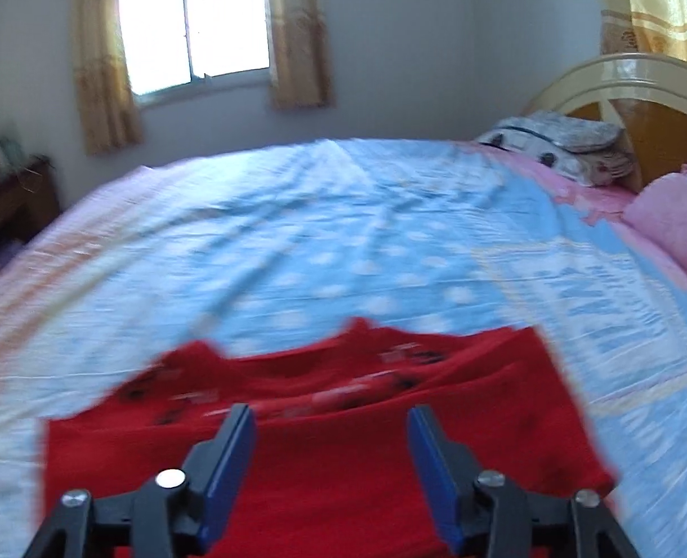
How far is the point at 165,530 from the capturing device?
4.6cm

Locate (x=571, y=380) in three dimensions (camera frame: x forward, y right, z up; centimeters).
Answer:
(24.6, 20.3, -8.2)

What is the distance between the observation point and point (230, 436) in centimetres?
8.5

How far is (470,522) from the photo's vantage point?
61mm

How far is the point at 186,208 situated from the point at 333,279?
1.367 ft

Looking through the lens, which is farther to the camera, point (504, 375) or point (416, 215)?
point (416, 215)

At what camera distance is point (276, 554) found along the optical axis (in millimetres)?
129

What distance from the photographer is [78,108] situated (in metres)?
1.451

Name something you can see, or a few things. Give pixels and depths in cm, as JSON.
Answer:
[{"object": "smooth cotton-looking bedsheet", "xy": [283, 256], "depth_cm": 43.7}]

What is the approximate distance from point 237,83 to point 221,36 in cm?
34.9

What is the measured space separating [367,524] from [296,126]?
1.979 metres

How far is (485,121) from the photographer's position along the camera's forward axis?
179.5 cm

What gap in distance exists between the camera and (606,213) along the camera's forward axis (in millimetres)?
599

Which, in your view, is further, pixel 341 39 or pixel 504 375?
pixel 341 39

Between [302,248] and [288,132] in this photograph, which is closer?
[302,248]

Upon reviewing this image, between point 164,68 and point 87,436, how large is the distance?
7.069 feet

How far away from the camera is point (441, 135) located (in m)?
1.940

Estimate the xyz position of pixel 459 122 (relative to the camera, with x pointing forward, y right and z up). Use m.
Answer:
(1.909, 0.721, 0.990)
